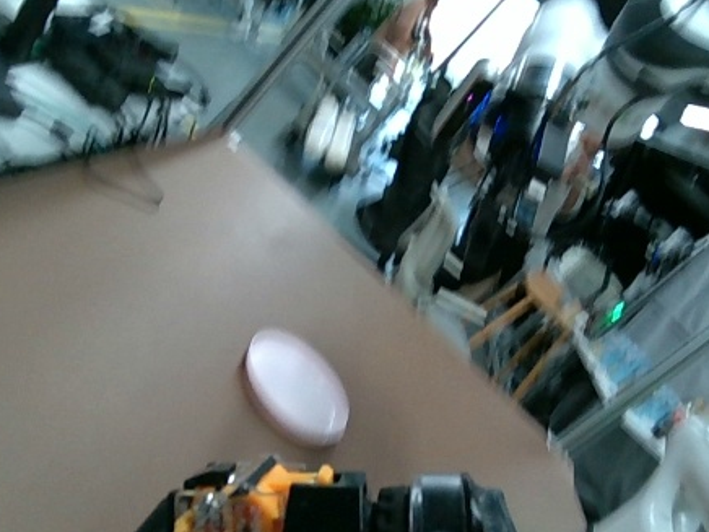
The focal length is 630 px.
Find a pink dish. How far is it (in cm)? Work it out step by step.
Position in the image: (295, 389)
Opposite edges: (250, 344), (342, 436)
Apparent size = sqrt((342 - 250)^2 + (436 - 344)^2) = 130 px
True size ≈ 19.3 cm
Distance from the camera = focal length * true size / apparent size = 630 * 19.3 / 130 = 93.5 cm
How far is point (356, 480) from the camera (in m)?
0.140
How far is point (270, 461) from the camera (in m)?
0.151
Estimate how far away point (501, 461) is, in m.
1.356
